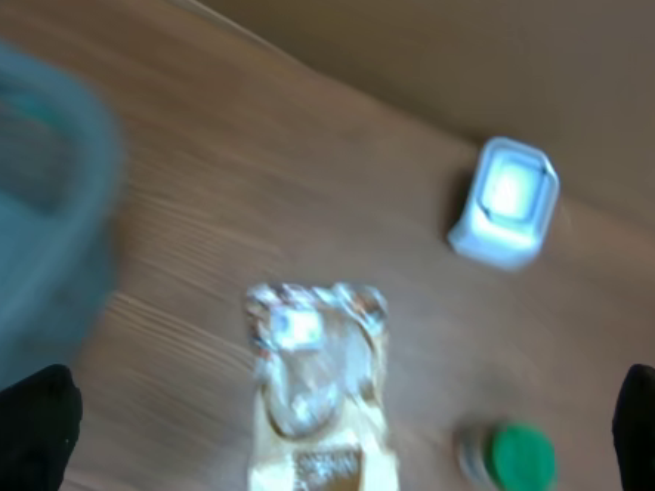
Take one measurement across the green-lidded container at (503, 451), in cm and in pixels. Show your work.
Physical size ≈ 9.6 cm
Edge pixels: (457, 456), (555, 456)
Apparent size = 555 - 457 = 98 px
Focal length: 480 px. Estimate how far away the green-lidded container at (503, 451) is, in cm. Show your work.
Distance = focal length * physical size / apparent size = 480 * 9.6 / 98 = 47.0 cm
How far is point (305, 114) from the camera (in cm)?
63.7
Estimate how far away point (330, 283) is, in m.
0.56
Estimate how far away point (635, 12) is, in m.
0.44
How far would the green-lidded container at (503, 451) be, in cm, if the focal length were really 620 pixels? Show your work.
Distance = focal length * physical size / apparent size = 620 * 9.6 / 98 = 60.7 cm
